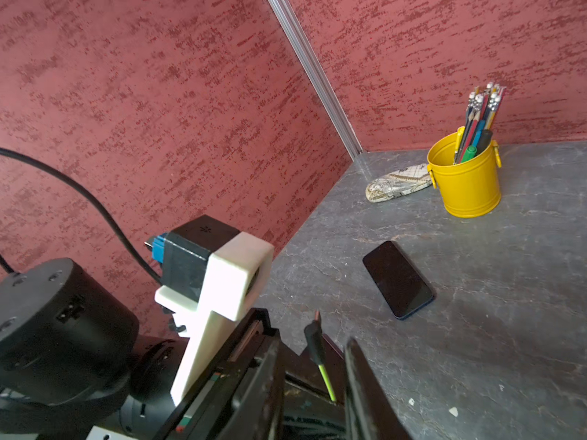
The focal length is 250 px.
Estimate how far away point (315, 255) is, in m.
0.617
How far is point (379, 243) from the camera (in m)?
0.528
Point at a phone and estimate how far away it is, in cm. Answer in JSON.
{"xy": [403, 288], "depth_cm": 41.9}
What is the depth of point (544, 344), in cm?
28.6
